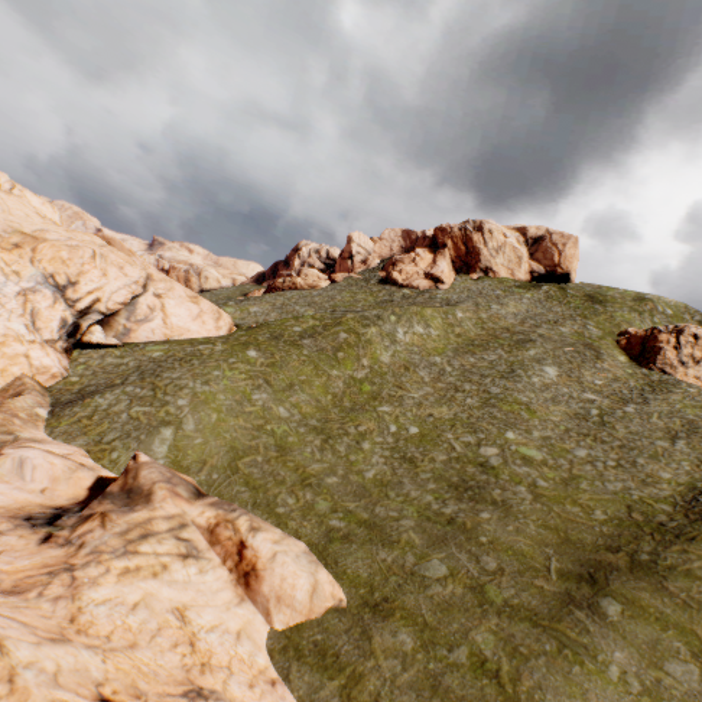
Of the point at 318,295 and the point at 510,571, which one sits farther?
the point at 318,295

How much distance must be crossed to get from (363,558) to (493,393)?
23444 millimetres

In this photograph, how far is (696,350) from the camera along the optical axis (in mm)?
47958

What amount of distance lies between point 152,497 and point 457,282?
66.4 m

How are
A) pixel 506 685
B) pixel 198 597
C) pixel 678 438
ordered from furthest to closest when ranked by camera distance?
pixel 678 438 → pixel 198 597 → pixel 506 685

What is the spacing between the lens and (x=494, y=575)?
18.5 meters

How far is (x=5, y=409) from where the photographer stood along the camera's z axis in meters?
25.9

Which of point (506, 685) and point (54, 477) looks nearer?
point (506, 685)

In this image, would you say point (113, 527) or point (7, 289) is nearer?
point (113, 527)

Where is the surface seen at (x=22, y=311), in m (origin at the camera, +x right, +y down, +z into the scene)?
(-22.19, -2.68, 33.02)

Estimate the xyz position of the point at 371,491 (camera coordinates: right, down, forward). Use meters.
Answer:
(1.25, 7.91, 25.86)

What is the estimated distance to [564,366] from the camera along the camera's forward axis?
46070mm

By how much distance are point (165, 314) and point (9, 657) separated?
3750 centimetres

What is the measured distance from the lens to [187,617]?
14244 mm

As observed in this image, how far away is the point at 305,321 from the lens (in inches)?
1877

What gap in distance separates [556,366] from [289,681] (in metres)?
40.1

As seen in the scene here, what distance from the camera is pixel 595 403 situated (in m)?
38.9

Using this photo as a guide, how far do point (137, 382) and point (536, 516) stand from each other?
25.7 metres

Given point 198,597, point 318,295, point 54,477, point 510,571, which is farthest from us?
point 318,295

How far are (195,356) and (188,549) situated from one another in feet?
69.8

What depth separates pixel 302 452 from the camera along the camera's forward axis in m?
29.2

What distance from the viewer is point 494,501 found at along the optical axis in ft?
80.4

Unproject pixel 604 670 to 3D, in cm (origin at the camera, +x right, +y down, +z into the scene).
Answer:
(791, 997, 1387)
